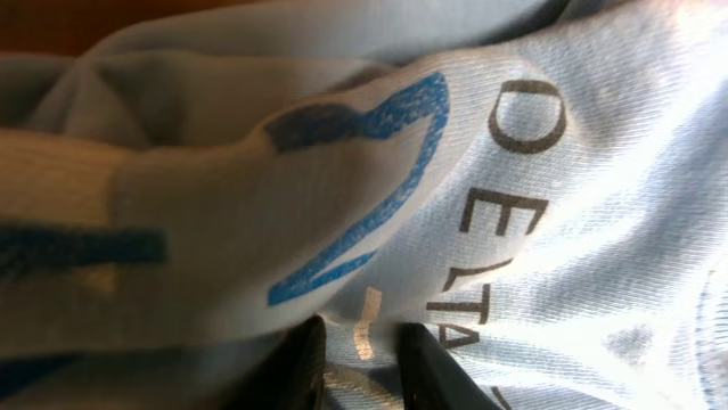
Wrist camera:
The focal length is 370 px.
> distance camera the spot at pixel (458, 376)
Approx. 6.4 centimeters
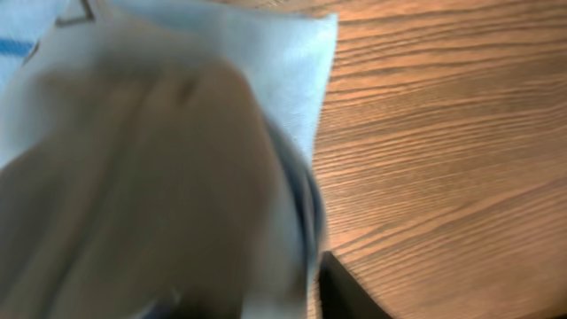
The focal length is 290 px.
> distance camera the spot at pixel (235, 29)
Approx. 15.7 centimeters
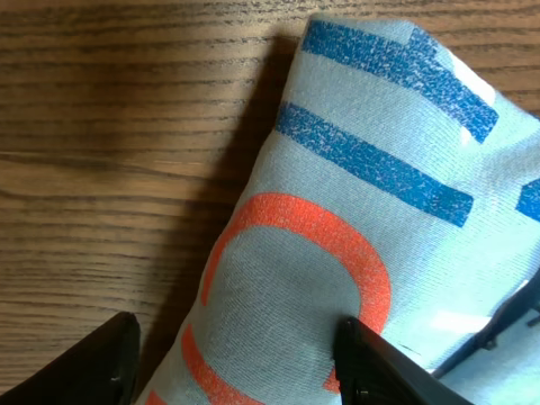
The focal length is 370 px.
> distance camera the spot at pixel (122, 347)
Approx. 7.9 centimeters
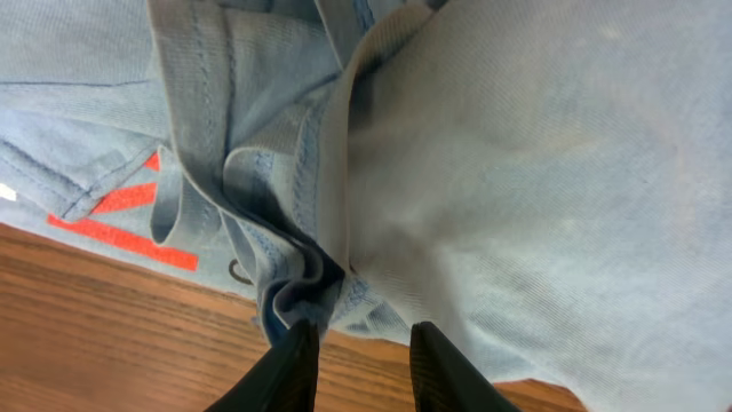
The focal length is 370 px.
> distance camera the spot at pixel (69, 72)
Approx. 10.4 centimeters
